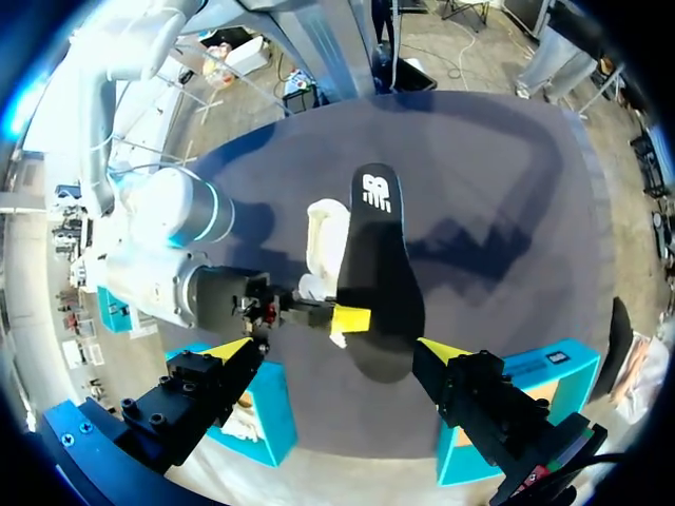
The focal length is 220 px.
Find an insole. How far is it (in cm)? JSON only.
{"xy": [375, 281], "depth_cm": 21.5}
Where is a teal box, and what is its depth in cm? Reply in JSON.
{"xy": [268, 390], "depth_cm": 44.1}
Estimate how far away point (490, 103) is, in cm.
35.0
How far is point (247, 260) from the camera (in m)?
0.541
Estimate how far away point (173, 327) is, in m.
0.667
